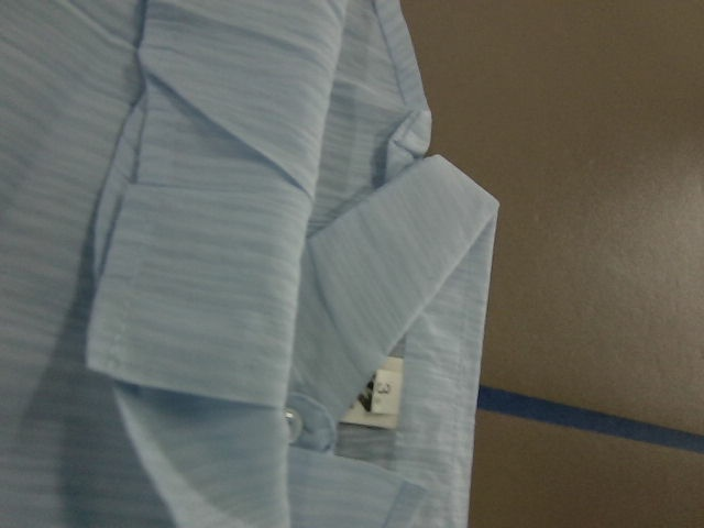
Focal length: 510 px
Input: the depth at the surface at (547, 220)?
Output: Roughly 0.253 metres.
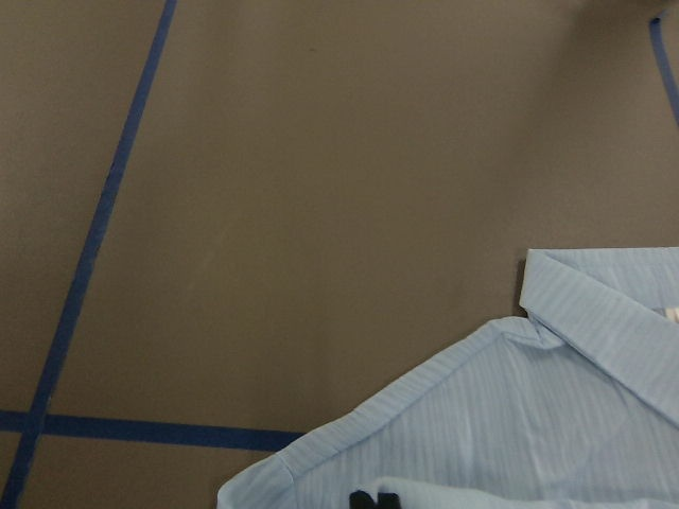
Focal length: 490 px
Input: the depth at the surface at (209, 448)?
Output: Roughly 0.252 metres.
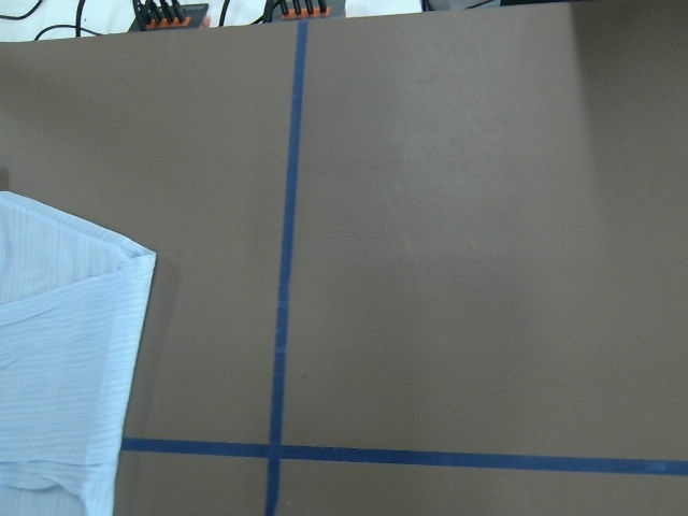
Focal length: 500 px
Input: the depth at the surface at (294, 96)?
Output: Roughly 0.472 metres.
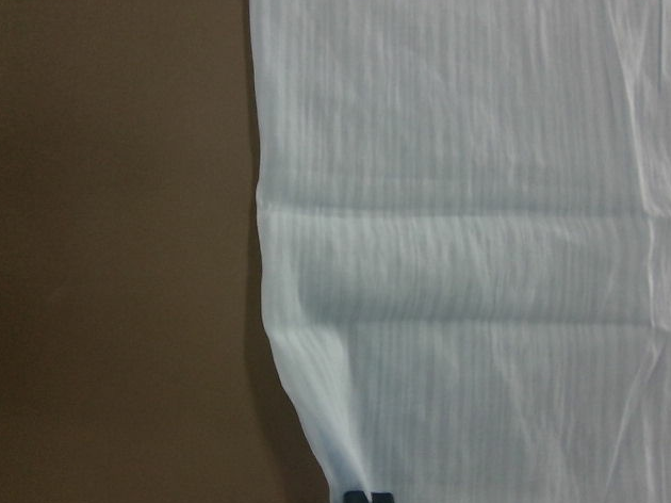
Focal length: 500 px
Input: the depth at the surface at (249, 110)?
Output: Roughly 0.188 metres.
